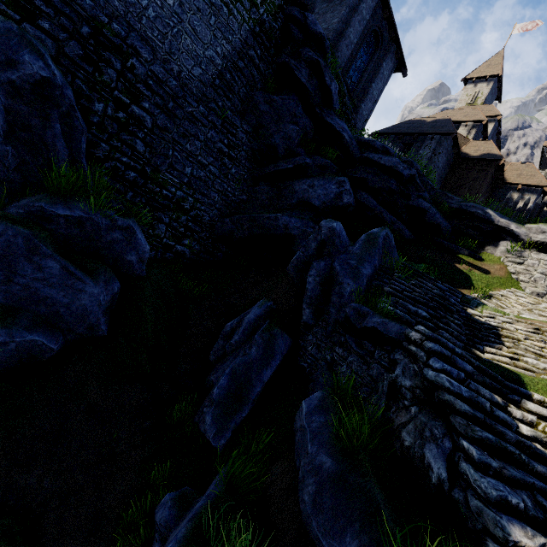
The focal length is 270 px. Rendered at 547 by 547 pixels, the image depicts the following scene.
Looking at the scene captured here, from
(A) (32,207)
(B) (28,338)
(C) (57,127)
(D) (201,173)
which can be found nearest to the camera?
(B) (28,338)

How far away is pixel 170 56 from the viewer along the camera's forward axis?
10203mm

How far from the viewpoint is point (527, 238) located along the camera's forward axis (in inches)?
566

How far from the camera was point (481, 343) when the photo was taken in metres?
7.17

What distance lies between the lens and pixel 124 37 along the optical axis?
8930 mm

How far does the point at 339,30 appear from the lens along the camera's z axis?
1468cm

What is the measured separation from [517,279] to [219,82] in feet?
56.0

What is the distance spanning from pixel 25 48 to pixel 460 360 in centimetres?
1118

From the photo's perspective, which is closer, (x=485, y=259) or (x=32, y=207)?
(x=32, y=207)

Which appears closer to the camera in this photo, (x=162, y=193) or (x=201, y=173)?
(x=162, y=193)

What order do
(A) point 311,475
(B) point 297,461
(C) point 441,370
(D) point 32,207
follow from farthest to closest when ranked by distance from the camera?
1. (D) point 32,207
2. (B) point 297,461
3. (C) point 441,370
4. (A) point 311,475

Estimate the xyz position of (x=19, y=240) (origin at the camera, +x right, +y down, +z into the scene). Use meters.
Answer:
(-4.86, -0.63, 5.22)

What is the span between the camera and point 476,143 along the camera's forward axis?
24.0 metres

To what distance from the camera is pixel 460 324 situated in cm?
764

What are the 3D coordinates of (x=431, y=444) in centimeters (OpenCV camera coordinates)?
(219, 238, 380)

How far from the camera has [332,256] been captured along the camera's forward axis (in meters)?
9.46

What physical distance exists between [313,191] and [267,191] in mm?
2339

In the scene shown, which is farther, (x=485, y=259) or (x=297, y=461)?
(x=485, y=259)

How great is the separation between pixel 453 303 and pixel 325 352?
458 cm

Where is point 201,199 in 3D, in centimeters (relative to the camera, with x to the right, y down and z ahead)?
(-318, -325, 1203)

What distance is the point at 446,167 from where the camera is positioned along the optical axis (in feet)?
75.4

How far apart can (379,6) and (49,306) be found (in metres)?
22.1

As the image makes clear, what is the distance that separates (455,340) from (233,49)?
1365 cm
